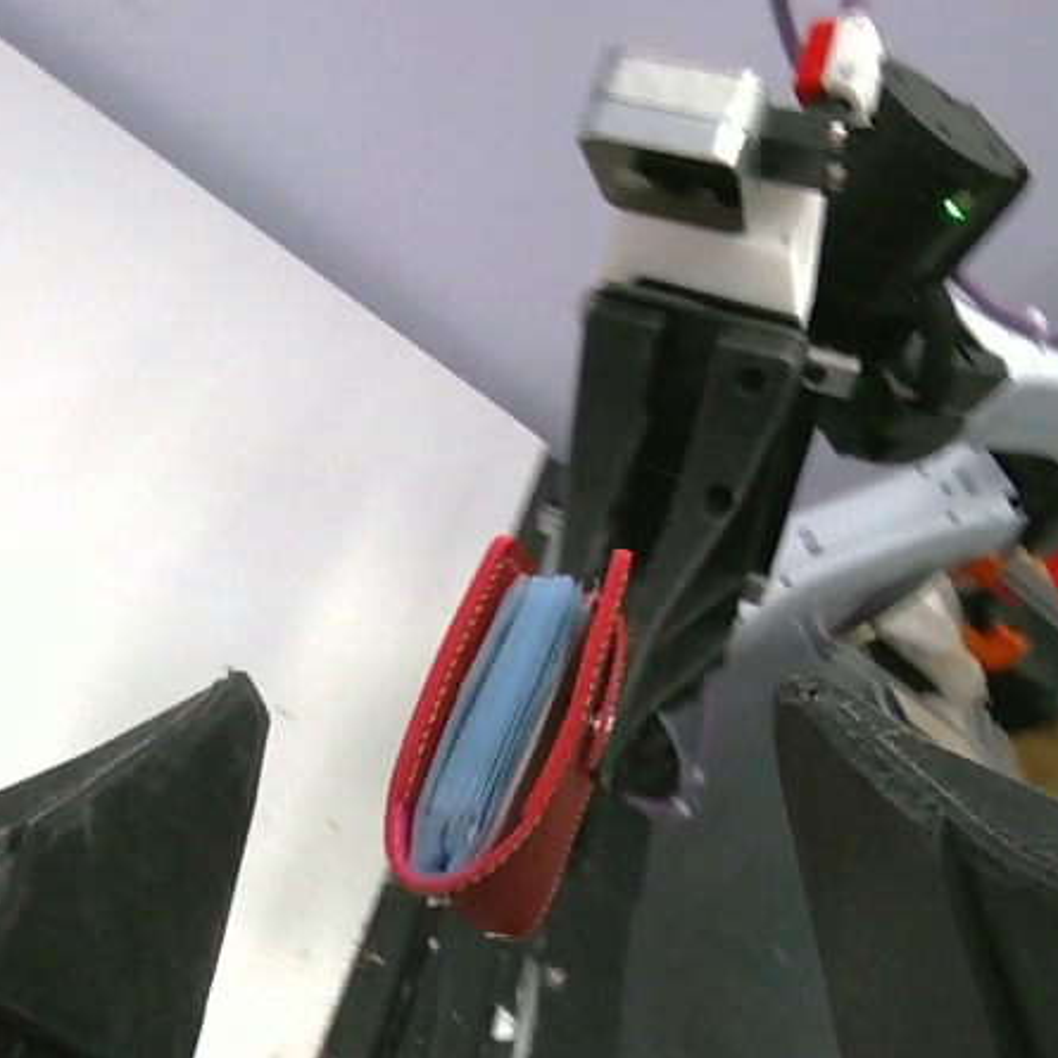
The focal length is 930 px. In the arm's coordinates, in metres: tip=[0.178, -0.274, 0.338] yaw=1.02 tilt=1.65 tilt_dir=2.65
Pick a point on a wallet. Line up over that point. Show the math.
Wallet: at (495, 771)
Going straight down, the gripper lands at: (394, 812)
Error right in the image ~ 0.014 m
Error up in the image ~ 0.006 m
Image right, in the arm's axes = (cos(yaw), sin(yaw)) = (cos(1.02), sin(1.02)) = (0.523, 0.852)
Image up, in the arm's axes = (-sin(yaw), cos(yaw)) = (-0.852, 0.523)
Move = error right * image right + error up * image up = 0.014 * (0.523, 0.852) + 0.006 * (-0.852, 0.523) = (0.002, 0.015) m
New position = tip + move = (0.178, -0.274) + (0.002, 0.015) = (0.180, -0.259) m
Distance to move = sqrt(0.002**2 + 0.015**2) = 0.015 m
Lined up already (within 0.02 m)? 0.015 < 0.02, so yes
